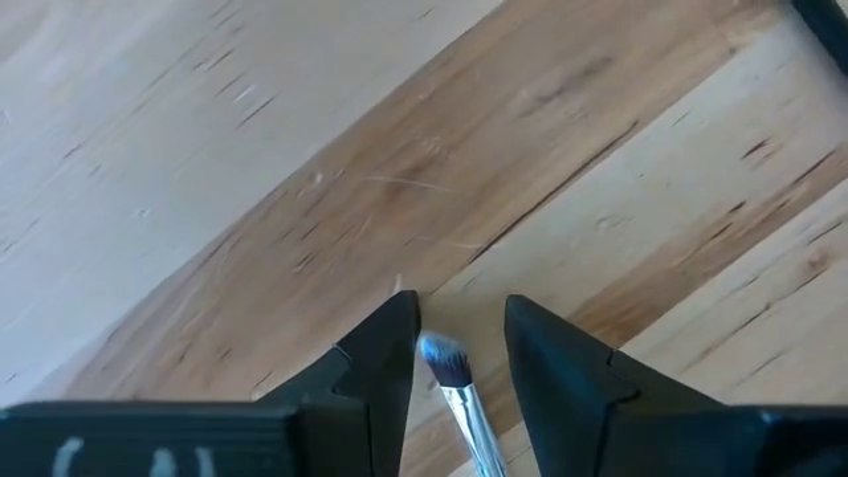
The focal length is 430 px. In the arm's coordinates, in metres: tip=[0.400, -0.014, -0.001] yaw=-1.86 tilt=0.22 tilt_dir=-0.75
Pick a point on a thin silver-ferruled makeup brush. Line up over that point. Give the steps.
Thin silver-ferruled makeup brush: pixel (440, 350)
Spot straight below the gripper: (466, 318)
Error right in the picture: about -0.008 m
Error up in the picture: about -0.005 m
Picture right, in the arm's axes = (cos(yaw), sin(yaw)) = (cos(-1.86), sin(-1.86)) = (-0.285, -0.958)
Picture up, in the arm's axes = (-sin(yaw), cos(yaw)) = (0.958, -0.285)
Move = error right * picture right + error up * picture up = -0.008 * (-0.285, -0.958) + (-0.005) * (0.958, -0.285) = (-0.003, 0.009) m
Goal = tip + move = (0.400, -0.014) + (-0.003, 0.009) = (0.397, -0.005) m
Length of the move = sqrt((-0.003)^2 + 0.009^2) = 0.009 m
Lined up before moving (within 0.02 m)? 0.009 < 0.02, so yes
